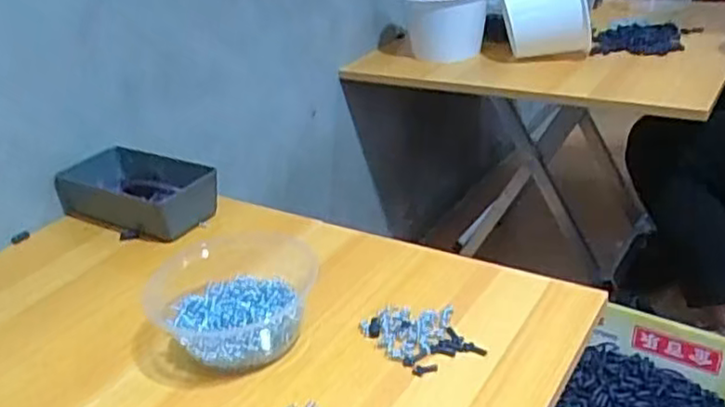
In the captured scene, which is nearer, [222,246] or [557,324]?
[557,324]

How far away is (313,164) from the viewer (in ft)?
3.756

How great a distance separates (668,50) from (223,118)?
71.9 cm

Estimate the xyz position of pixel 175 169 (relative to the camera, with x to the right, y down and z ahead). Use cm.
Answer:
(-21.4, -3.9, 76.8)

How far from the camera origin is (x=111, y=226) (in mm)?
744

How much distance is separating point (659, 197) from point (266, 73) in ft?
2.233

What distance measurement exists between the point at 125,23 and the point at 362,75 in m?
0.441

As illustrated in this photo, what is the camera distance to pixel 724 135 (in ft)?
3.340

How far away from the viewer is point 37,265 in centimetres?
69.7

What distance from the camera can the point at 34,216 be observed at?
2.459ft

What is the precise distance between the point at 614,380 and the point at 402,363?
0.627 m

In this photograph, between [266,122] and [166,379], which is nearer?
[166,379]

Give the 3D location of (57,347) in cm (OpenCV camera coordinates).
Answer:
(-26.0, 12.2, 57.2)

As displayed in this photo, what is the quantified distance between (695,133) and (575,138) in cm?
47.2

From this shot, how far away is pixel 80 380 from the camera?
0.533 metres

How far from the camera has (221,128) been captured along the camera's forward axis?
989 mm

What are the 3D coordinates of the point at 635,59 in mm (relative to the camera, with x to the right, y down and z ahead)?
(425, -224, 1047)

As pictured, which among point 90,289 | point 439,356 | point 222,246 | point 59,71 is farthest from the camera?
point 59,71

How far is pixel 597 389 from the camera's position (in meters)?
0.997

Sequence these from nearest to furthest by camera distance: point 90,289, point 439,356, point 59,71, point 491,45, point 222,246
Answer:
point 439,356, point 222,246, point 90,289, point 59,71, point 491,45

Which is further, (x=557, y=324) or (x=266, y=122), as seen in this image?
(x=266, y=122)

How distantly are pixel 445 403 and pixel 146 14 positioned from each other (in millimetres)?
605

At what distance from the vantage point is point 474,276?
1.965ft
